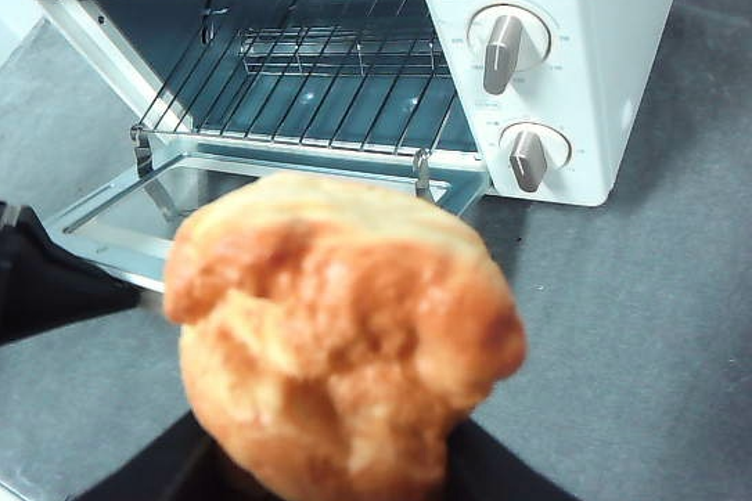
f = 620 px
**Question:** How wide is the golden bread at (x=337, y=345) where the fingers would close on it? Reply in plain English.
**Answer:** A grasp on the golden bread at (x=337, y=345) requires a jaw opening of about 4.6 centimetres.

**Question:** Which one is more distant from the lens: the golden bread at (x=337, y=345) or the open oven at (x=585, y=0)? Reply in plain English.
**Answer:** Of the pair the golden bread at (x=337, y=345) and the open oven at (x=585, y=0), the one farther out is the open oven.

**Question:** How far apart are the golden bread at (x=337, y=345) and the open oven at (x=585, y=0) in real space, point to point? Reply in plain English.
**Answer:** Measured in 3D, the distance from the golden bread at (x=337, y=345) to the open oven at (x=585, y=0) is 23.1 centimetres.

